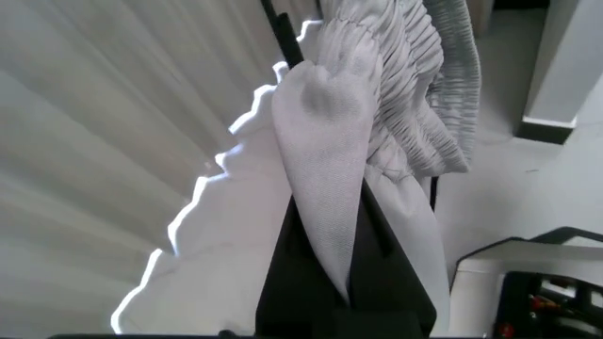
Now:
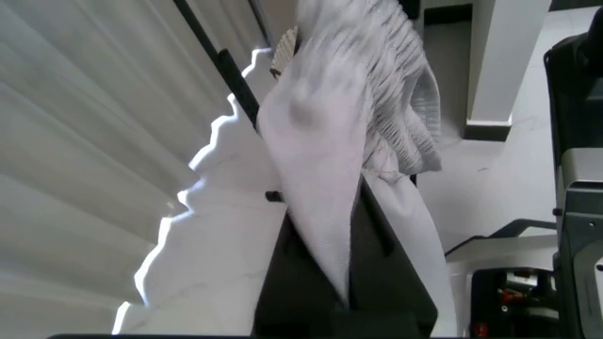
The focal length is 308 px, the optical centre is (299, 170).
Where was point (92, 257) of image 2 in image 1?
[133, 203]
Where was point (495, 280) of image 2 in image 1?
[529, 285]
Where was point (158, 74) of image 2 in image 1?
[210, 35]
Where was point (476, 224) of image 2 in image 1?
[516, 225]
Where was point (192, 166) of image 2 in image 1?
[232, 130]
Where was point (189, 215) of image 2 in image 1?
[224, 177]
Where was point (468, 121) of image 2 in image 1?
[525, 118]
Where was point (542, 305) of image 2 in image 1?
[576, 318]
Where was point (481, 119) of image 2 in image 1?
[541, 117]
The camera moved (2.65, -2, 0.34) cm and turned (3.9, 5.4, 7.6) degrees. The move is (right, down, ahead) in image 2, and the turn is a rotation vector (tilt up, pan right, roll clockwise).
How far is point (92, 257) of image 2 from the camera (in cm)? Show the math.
Match in image 1: (133, 203)
Lens distortion: small
With the camera's turn undone = (133, 203) rotated by (-3.9, -5.4, -7.6) degrees = (99, 252)
Parallax in x = 99 - 92 = 7 px, too small to triangulate
Estimated depth: about 110.8 cm
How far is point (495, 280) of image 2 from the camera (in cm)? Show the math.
Match in image 1: (529, 285)
Lens distortion: small
With the camera's turn undone = (529, 285) rotated by (-3.9, -5.4, -7.6) degrees = (505, 272)
Parallax in x = 505 - 495 = 10 px
Pixels from centre = 505 - 299 = 206 px
Depth = (focal length * move right - pixels from centre * move ahead) / parallax = (308 * 2.65 - 206 * 0.34) / 10 = (816.2 - 70.04) / 10 = 746.16 / 10 = 74.6 cm
